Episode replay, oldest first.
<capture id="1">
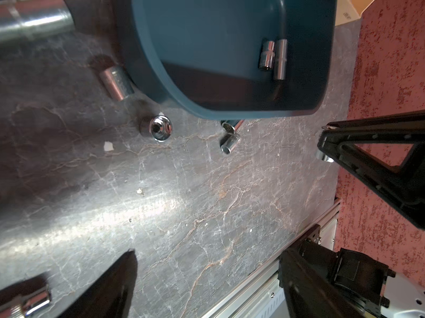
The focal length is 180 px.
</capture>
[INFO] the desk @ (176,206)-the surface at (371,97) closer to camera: The desk @ (176,206).
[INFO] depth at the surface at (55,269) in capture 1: 123mm.
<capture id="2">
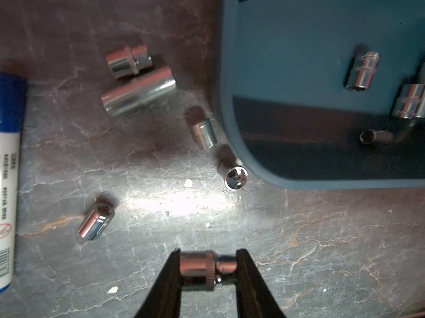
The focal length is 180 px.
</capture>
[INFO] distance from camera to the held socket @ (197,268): 85mm.
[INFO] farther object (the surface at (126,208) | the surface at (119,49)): The surface at (126,208).
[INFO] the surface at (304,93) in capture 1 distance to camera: 243mm.
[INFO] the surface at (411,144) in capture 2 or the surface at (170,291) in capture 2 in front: The surface at (170,291) in capture 2.
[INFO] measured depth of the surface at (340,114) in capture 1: 502mm.
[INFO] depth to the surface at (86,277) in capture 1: 137mm.
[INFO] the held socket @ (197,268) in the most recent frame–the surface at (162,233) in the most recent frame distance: 85mm.
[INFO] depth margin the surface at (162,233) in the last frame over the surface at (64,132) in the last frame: 38mm.
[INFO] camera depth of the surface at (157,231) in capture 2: 158mm.
